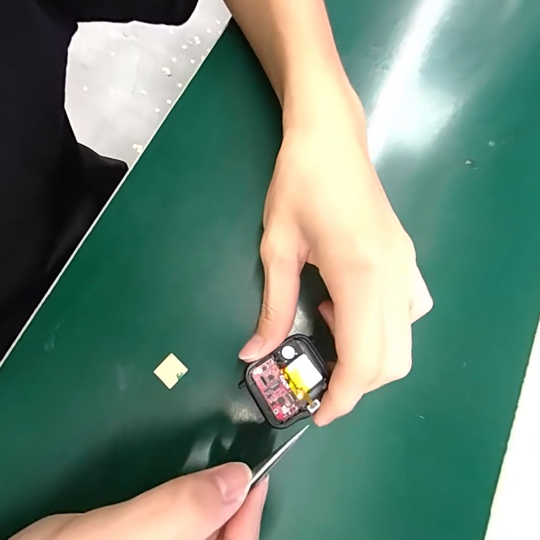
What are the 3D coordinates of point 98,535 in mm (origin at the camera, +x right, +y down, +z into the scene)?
(-60, 93, 105)

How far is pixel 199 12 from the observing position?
3.666 ft

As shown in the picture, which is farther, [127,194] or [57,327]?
[127,194]

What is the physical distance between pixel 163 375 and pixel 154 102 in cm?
125.7

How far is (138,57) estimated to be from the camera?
3.803 ft

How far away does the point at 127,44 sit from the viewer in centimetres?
116.2

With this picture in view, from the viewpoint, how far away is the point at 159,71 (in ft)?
3.888

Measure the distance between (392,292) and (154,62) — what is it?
1.426 metres

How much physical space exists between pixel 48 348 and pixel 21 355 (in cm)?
1.5

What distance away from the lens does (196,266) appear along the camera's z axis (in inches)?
8.30

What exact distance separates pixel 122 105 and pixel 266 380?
1.277 meters

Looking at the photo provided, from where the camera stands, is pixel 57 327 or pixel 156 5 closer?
pixel 57 327

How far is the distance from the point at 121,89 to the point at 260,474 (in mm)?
1342

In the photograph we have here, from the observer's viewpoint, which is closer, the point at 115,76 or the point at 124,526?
the point at 124,526

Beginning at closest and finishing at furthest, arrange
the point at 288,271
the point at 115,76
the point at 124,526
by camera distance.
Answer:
1. the point at 124,526
2. the point at 288,271
3. the point at 115,76

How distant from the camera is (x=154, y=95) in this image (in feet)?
3.801

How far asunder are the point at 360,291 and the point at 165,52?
1.456 meters

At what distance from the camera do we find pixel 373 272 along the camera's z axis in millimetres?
127

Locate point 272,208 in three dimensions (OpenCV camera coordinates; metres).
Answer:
(0.001, -0.033, 0.164)

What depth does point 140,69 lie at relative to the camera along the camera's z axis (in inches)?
45.68

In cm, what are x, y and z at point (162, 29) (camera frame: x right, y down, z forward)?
(-43.5, -96.9, 121.1)

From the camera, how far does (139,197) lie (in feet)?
0.721

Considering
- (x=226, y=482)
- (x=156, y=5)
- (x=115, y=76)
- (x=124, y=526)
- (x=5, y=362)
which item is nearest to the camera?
(x=124, y=526)
